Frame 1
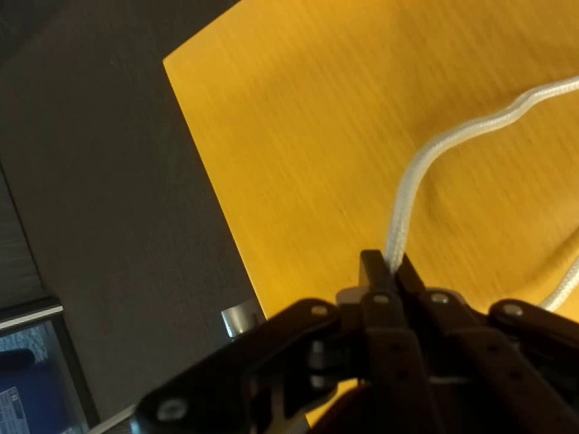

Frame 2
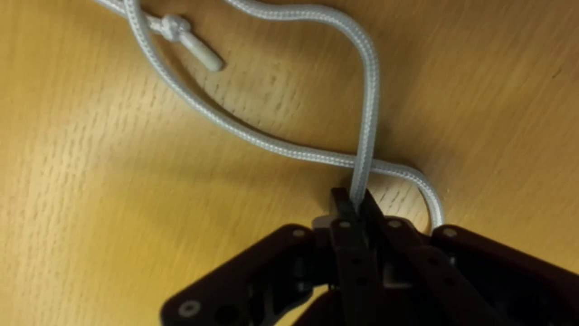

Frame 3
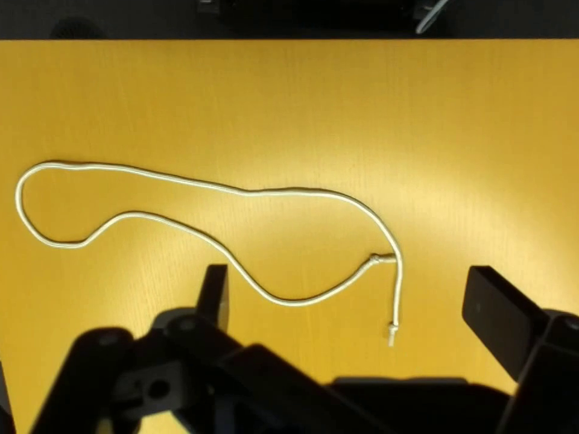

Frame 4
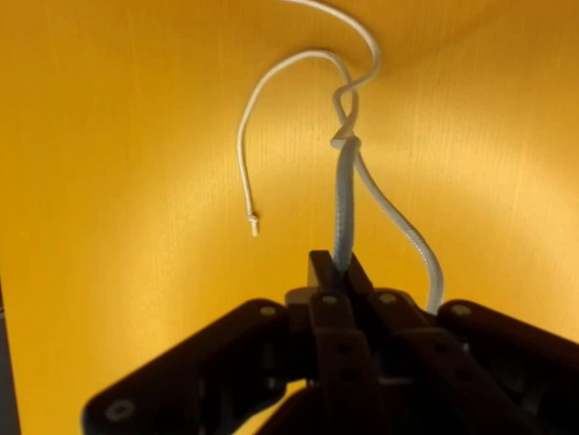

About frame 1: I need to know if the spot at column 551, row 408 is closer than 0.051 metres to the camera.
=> Nope.
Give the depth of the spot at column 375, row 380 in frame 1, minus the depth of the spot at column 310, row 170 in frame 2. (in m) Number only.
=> -0.08
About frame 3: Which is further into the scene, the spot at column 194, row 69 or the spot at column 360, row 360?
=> spot at column 360, row 360
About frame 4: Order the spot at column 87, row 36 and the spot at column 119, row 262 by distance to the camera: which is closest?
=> spot at column 87, row 36
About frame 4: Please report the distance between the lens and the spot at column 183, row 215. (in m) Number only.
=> 0.55
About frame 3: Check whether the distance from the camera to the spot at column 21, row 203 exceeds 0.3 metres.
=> Yep.
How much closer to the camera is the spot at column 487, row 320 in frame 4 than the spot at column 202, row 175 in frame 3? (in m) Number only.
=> 0.39
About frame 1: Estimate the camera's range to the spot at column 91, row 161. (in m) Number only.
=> 1.65
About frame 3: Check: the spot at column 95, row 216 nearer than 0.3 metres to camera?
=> Nope.
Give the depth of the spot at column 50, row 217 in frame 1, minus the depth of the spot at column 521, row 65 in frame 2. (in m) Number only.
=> 1.63
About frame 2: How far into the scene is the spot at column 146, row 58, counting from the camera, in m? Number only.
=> 0.15
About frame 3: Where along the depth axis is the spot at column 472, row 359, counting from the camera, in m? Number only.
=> 0.56
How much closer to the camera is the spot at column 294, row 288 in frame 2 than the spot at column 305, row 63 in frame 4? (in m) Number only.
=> 0.34
